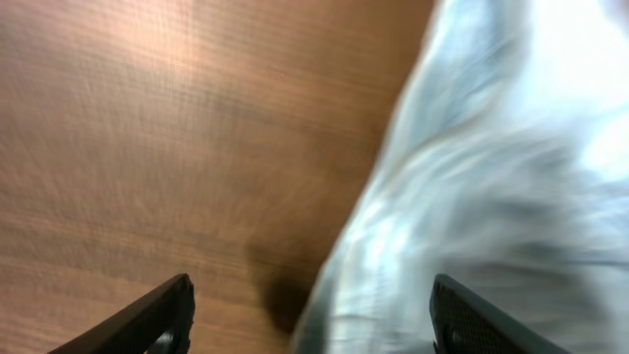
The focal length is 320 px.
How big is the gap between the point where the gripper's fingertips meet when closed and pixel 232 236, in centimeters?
4.6

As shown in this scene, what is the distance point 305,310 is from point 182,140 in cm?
8.5

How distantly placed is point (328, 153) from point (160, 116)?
0.06 m

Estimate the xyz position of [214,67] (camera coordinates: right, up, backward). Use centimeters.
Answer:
(-3.5, 3.9, -11.1)

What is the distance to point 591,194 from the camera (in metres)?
0.12

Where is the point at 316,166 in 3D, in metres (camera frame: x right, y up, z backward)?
(0.001, 0.004, -0.120)

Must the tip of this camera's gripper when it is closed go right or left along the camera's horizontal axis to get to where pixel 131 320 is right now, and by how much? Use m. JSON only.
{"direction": "left", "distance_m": 0.037}

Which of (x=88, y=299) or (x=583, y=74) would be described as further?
(x=88, y=299)

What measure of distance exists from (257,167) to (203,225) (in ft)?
0.11

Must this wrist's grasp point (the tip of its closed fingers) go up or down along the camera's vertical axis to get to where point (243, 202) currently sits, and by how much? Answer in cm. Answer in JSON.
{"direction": "up", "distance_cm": 2.4}

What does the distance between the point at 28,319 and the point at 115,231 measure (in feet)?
0.20

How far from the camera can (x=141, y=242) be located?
127 mm

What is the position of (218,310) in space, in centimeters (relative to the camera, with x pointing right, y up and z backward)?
(-4.1, -5.6, -13.5)

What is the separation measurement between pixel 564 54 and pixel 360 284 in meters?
0.11

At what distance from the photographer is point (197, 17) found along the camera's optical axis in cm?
10.7

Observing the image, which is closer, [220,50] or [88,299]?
[220,50]

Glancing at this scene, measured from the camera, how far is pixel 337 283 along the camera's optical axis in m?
0.13

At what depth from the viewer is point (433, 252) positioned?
12.9 centimetres

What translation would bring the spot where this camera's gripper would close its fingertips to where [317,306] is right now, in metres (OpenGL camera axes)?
(0.002, -0.021, -0.040)

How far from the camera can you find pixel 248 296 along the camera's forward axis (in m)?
0.13

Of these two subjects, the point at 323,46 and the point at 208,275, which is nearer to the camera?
the point at 323,46

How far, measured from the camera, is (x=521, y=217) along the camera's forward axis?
12.6 cm

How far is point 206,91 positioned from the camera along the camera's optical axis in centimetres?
11.3

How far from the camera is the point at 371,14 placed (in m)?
0.11

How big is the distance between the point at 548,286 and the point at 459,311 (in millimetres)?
86
